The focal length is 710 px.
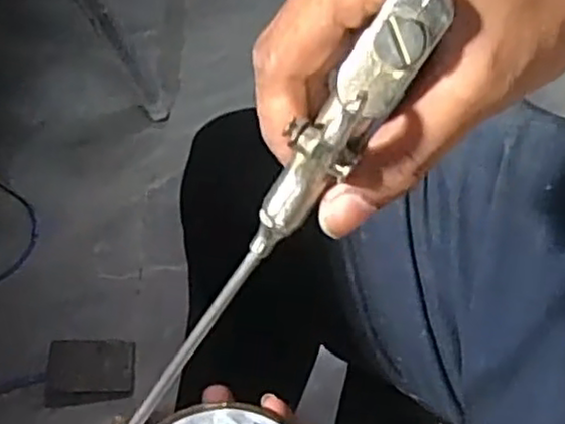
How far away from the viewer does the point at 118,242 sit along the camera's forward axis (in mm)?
1021

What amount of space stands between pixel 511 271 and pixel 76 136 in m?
0.875

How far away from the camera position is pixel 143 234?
1.032 metres

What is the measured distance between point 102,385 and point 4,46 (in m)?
0.584

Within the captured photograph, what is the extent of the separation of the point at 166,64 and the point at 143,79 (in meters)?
0.054

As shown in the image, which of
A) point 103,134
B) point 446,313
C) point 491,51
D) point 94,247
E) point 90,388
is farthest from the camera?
point 103,134

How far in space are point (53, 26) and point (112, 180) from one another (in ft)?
0.987

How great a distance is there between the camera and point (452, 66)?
0.202 metres

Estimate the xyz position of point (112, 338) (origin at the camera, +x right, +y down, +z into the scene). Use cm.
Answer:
(-22.9, 17.1, 95.7)

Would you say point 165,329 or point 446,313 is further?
point 165,329

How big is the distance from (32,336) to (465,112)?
874 mm

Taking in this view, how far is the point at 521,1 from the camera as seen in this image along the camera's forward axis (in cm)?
19.7

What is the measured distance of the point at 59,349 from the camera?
0.901 meters

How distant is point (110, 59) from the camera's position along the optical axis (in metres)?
1.169

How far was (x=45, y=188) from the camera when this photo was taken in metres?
1.064

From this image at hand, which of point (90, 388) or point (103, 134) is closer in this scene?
point (90, 388)

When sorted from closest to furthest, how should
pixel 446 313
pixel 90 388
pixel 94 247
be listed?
pixel 446 313
pixel 90 388
pixel 94 247

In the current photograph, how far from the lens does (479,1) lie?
196 mm

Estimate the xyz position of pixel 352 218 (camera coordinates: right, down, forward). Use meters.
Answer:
(0.022, 0.002, 0.216)

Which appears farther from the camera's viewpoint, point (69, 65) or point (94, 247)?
point (69, 65)

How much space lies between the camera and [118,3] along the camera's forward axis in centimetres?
118.4

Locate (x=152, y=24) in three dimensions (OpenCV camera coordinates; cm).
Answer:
(-22.0, -31.7, 121.3)

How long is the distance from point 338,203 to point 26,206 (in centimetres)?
93.2
